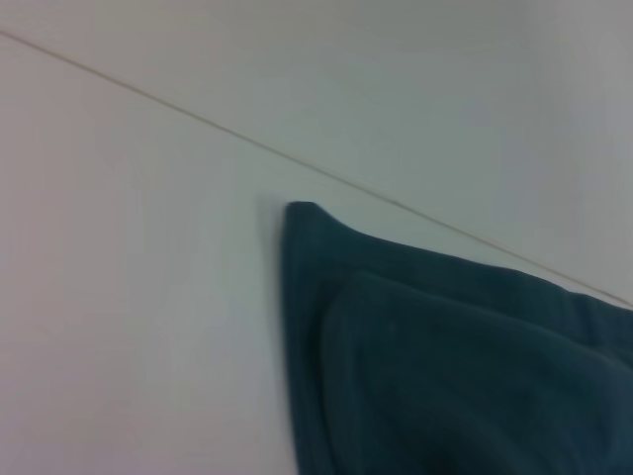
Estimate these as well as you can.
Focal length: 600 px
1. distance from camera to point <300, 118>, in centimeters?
About 30.8 cm
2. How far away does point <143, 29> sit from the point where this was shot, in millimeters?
About 289 mm
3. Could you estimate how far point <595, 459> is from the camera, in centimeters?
About 26.5 cm
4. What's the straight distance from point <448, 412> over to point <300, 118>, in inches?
About 6.3 in
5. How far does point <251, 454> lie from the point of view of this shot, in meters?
About 0.195 m
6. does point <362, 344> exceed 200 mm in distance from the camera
Yes
